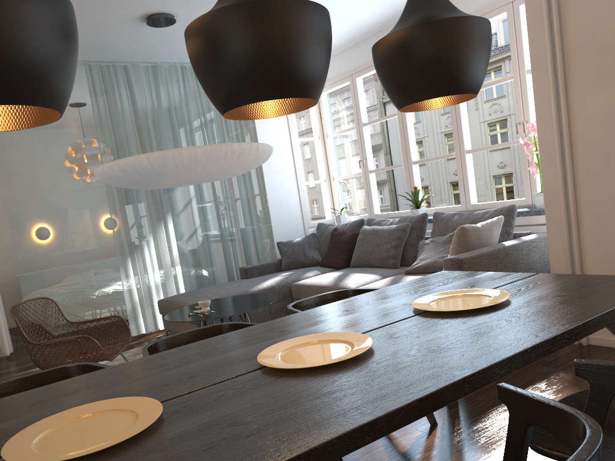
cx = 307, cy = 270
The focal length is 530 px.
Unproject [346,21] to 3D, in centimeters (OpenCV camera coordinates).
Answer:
(38, -240, 511)

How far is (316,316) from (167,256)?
376 centimetres

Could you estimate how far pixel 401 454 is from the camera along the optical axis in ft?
7.57

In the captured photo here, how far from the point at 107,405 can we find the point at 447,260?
249 cm

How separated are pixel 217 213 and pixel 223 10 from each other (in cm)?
463

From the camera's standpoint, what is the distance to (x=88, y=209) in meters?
5.13

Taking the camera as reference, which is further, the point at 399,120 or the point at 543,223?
the point at 399,120

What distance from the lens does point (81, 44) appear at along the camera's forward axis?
182 inches

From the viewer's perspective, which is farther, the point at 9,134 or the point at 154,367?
the point at 9,134

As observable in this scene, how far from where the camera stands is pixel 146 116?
5421mm

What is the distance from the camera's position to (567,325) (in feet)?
4.95

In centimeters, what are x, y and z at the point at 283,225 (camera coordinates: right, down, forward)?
(-28, -54, 635)

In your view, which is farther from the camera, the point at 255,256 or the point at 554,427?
the point at 255,256

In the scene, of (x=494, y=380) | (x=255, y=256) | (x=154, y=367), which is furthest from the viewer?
(x=255, y=256)

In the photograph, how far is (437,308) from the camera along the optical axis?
196 cm

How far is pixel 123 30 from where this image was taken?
14.6 feet

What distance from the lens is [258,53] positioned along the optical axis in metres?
1.32

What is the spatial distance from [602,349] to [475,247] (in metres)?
0.98

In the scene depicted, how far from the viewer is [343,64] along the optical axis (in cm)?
609

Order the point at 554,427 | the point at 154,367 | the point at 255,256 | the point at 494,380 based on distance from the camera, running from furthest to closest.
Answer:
the point at 255,256 → the point at 154,367 → the point at 494,380 → the point at 554,427

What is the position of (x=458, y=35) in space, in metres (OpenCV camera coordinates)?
(0.48, -0.75, 1.68)

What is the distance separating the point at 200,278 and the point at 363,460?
383cm

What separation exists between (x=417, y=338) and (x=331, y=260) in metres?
3.85
